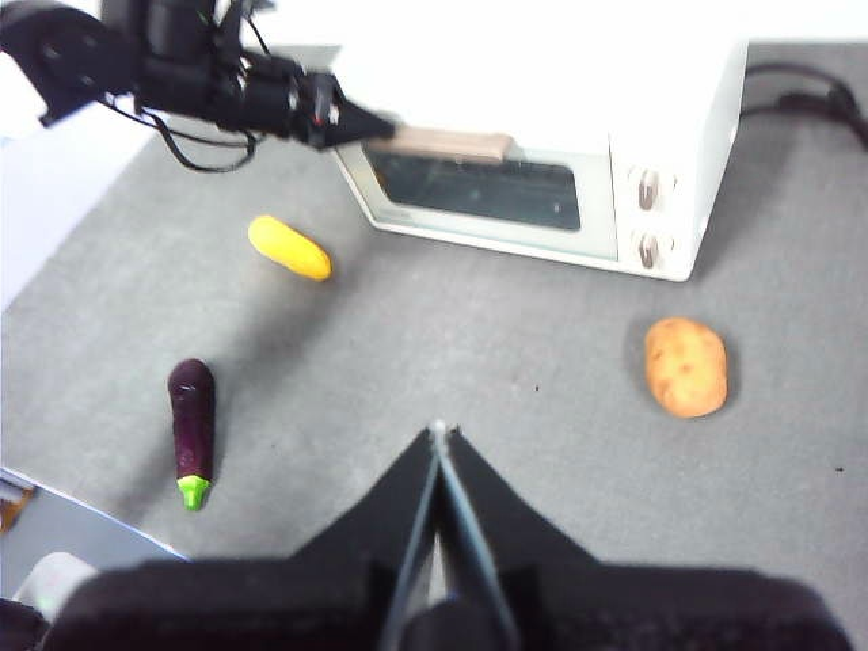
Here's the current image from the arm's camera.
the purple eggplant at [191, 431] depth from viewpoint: 619 mm
